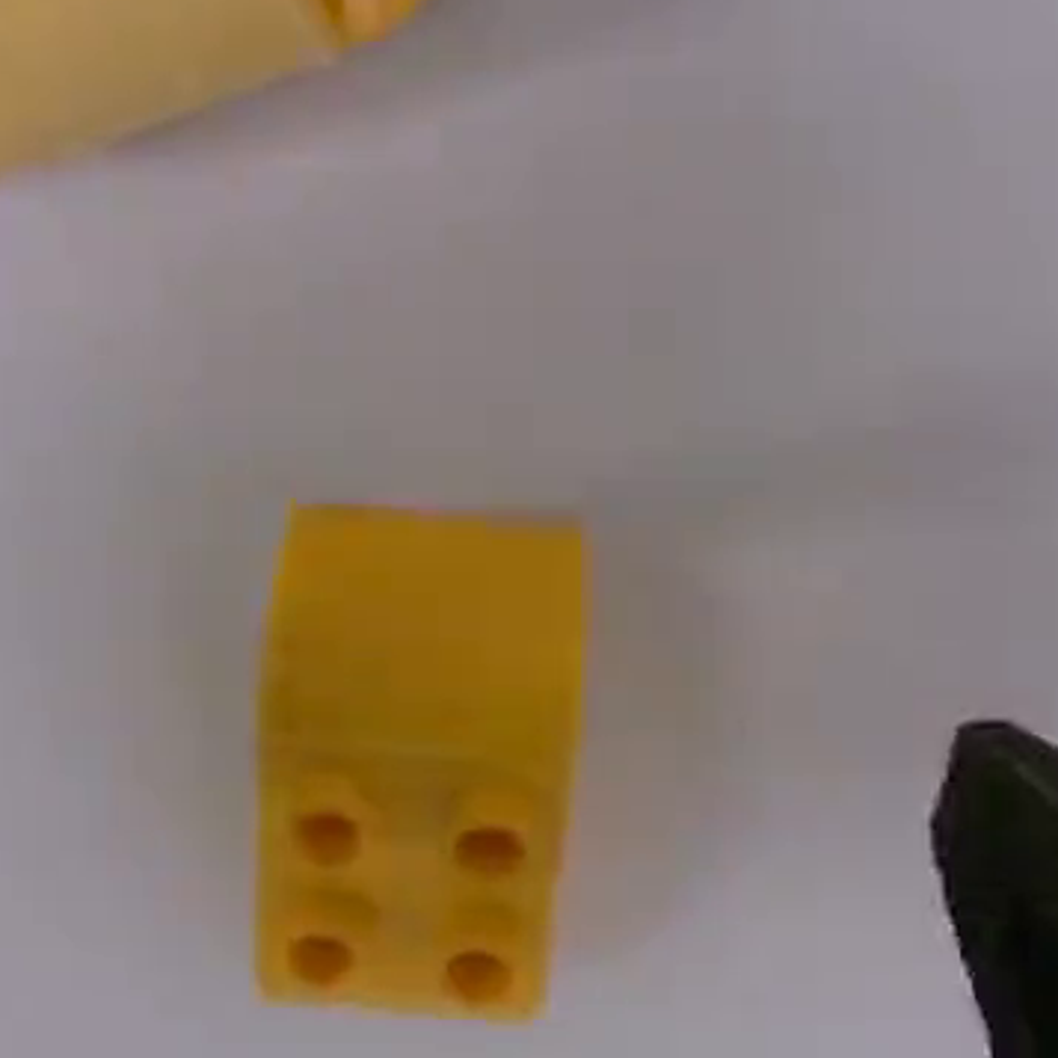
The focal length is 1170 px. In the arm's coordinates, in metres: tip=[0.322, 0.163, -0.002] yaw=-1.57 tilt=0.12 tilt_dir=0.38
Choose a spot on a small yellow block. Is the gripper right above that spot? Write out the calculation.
Small yellow block: pixel (425, 760)
Where the gripper would land: (457, 701)
Offset right in the image ~ -0.003 m
Offset up in the image ~ -0.005 m
Image right, in the arm's axes = (cos(yaw), sin(yaw)) = (cos(-1.57), sin(-1.57)) = (0.001, -1.000)
Image up, in the arm's axes = (-sin(yaw), cos(yaw)) = (1.000, 0.001)
Move = offset right * image right + offset up * image up = -0.003 * (0.001, -1.000) + (-0.005) * (1.000, 0.001) = (-0.005, 0.003) m
Target = tip + move = (0.322, 0.163) + (-0.005, 0.003) = (0.317, 0.166) m
Distance to move = sqrt((-0.005)**2 + 0.003**2) = 0.006 m
Lined up (within 0.02 m)? 0.006 < 0.02, so yes
